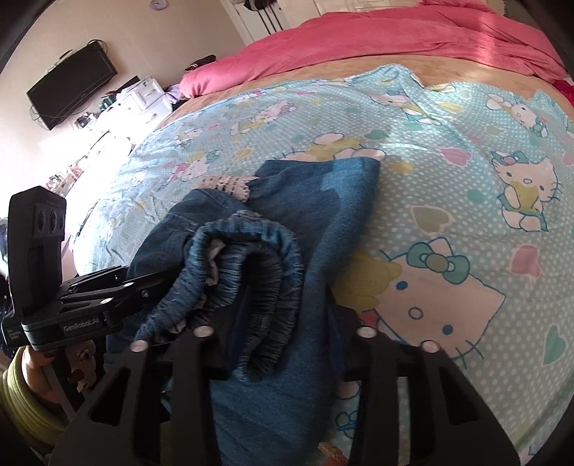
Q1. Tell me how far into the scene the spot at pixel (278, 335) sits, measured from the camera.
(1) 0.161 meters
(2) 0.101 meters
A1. (2) 0.101 meters

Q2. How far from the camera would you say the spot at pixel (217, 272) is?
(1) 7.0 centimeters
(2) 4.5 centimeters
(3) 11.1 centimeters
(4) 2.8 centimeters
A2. (3) 11.1 centimeters

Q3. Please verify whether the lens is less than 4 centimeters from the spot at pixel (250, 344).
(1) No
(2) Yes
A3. (1) No

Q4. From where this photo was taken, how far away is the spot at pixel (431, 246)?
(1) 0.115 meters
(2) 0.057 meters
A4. (1) 0.115 meters

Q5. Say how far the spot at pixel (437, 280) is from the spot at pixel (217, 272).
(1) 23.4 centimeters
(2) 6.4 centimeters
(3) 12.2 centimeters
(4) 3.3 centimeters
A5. (3) 12.2 centimeters

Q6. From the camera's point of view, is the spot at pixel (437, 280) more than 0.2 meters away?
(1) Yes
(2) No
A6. (2) No

